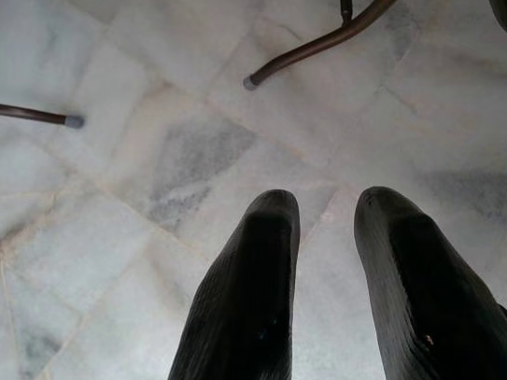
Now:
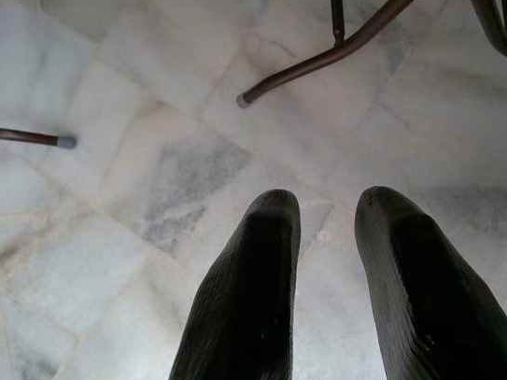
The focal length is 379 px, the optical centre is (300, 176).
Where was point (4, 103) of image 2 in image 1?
[13, 82]
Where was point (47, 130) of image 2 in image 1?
[55, 109]
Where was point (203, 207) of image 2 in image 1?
[207, 188]
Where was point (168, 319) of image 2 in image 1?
[171, 298]
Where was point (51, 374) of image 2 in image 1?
[55, 350]
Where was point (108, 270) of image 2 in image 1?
[113, 248]
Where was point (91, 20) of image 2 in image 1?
[100, 2]
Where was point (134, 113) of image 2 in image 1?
[142, 94]
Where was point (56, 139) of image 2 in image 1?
[64, 118]
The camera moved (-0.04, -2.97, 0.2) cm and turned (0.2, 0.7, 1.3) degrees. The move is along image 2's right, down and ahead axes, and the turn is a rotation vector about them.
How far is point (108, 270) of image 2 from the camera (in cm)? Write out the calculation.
In image 1: (113, 248)
Lens distortion: small
Without the rotation = (113, 248) rotated by (-0.2, -0.7, -1.3) degrees = (109, 254)
Parallax in y = 254 − 270 = -16 px
Pixels from centre = 254 − 176 = 78 px
Depth = (focal length × move down − pixels from centre × move ahead) / parallax = (379 × (-2.97) − 78 × 0.2) / (-16) = (-1125.63 − 15.6) / (-16) = -1141.23 / (-16) = 71.3 cm
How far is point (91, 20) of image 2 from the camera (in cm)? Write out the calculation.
In image 1: (100, 2)
Lens distortion: small
Without the rotation = (100, 2) rotated by (-0.2, -0.7, -1.3) degrees = (90, 7)
Parallax in y = 7 − 20 = -13 px
Pixels from centre = 7 − 176 = -169 px
Depth = (focal length × move down − pixels from centre × move ahead) / parallax = (379 × (-2.97) − (-169) × 0.2) / (-13) = (-1125.63 − (-33.8)) / (-13) = -1091.83 / (-13) = 84.0 cm
